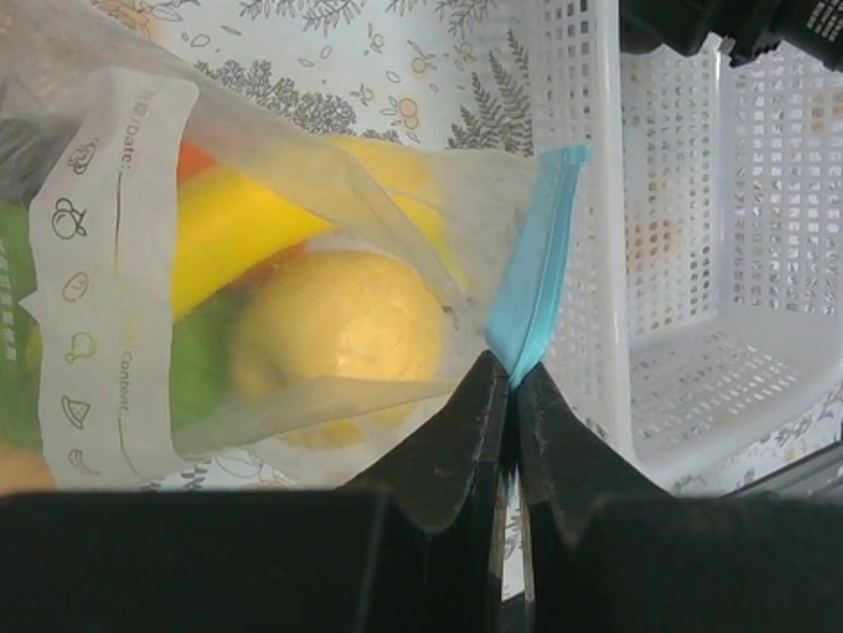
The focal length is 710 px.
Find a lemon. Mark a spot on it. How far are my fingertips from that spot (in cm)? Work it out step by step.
Where the fingertips would meet: pixel (511, 369), depth ≈ 14.9 cm
Lemon: pixel (338, 313), depth ≈ 24.7 cm
Ahead = object depth - fingertip depth = 24.7 - 14.9 = 9.8 cm
Right of the fingertips ≈ -6.1 cm
Down from the fingertips ≈ -0.7 cm
Total distance = √(ahead² + right² + down²) = √(9.8² + (-6.1)² + (-0.7)²) = 11.6 cm
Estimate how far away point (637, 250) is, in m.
0.506
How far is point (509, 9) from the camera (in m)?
0.415
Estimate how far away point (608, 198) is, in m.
0.342
